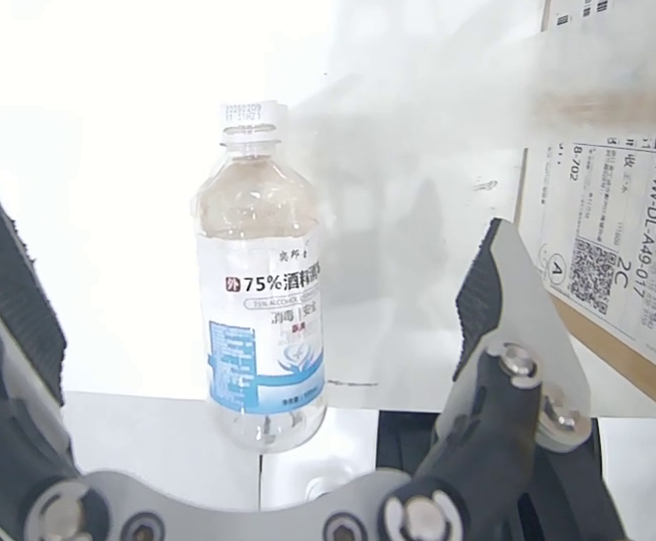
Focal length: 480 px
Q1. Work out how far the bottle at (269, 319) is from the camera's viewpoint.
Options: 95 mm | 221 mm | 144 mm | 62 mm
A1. 221 mm

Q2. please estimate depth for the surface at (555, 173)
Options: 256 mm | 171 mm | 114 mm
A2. 256 mm

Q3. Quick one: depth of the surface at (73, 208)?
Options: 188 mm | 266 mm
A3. 266 mm

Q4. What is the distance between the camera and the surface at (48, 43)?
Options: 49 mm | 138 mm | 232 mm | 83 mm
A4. 232 mm

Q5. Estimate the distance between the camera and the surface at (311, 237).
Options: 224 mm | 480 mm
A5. 224 mm

